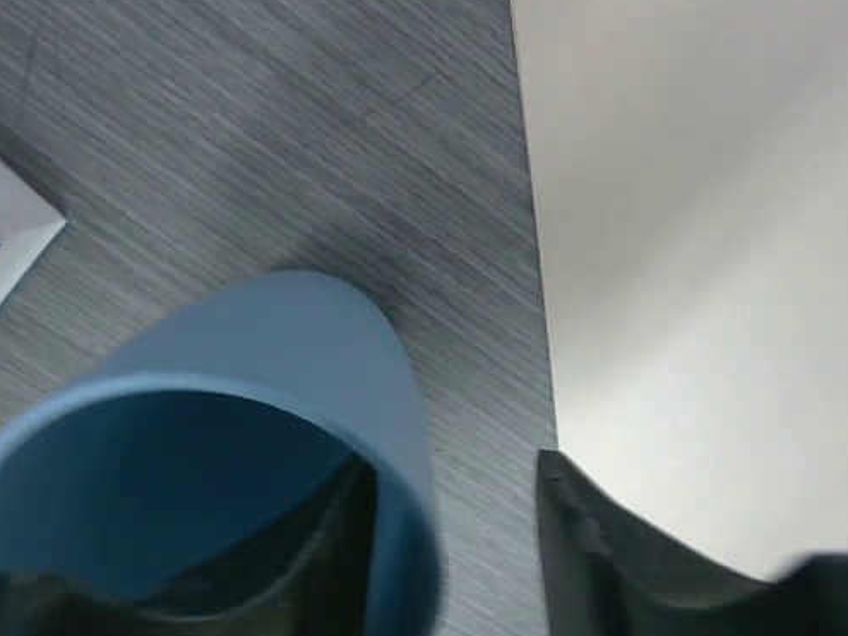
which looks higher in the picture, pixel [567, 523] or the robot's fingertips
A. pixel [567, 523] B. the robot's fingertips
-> B.
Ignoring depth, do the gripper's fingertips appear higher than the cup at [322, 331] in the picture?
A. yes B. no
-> B.
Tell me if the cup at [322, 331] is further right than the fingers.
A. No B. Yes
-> A.
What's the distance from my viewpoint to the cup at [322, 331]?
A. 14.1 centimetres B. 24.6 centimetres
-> A.
